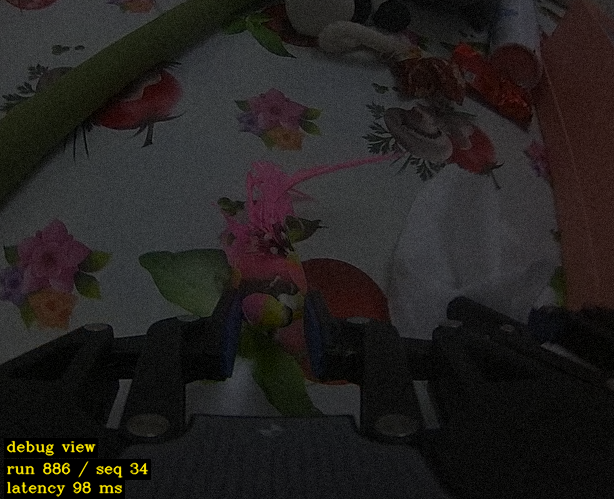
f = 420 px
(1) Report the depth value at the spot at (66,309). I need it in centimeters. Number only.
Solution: 17.6
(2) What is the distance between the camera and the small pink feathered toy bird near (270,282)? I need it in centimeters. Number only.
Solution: 15.7
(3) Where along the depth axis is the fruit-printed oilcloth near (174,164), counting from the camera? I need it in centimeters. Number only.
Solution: 22.9
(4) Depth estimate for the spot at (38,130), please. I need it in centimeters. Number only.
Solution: 19.0
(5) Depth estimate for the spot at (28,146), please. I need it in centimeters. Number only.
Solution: 18.7
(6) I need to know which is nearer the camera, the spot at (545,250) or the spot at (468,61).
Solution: spot at (545,250)
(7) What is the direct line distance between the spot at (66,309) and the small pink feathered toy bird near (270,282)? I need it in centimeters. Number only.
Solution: 10.3
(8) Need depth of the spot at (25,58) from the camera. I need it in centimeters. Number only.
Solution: 23.0
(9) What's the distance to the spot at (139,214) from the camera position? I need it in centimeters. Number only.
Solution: 20.9
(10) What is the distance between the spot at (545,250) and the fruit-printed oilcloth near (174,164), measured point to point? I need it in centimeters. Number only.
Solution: 26.8
